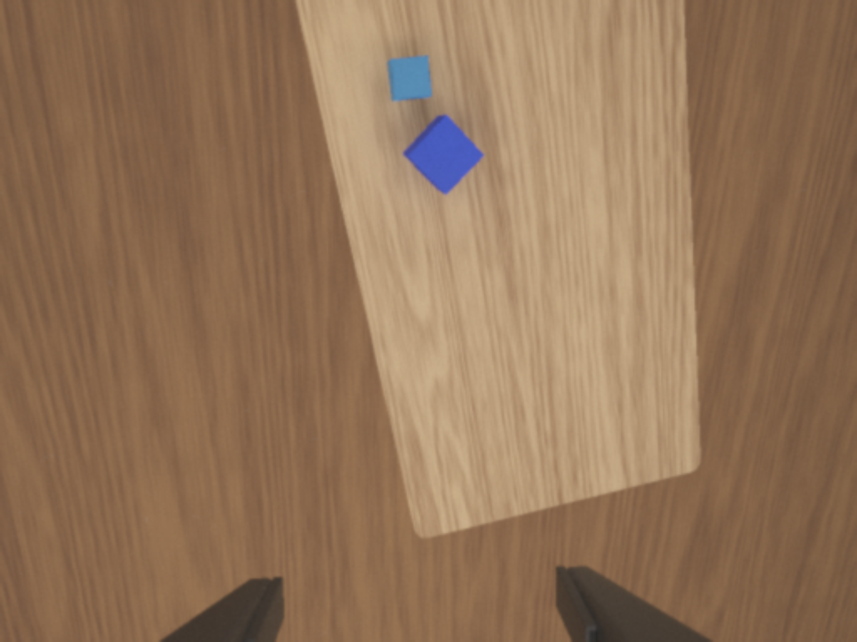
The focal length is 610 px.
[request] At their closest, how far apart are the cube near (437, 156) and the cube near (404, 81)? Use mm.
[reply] approx. 13 millimeters
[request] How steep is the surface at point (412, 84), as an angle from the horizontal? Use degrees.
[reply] approx. 0 deg
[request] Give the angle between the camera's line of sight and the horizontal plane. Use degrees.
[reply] approx. 70 deg
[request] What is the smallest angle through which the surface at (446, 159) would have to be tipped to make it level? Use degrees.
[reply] approx. 0 deg
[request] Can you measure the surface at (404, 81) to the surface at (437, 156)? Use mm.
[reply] approx. 50 millimeters
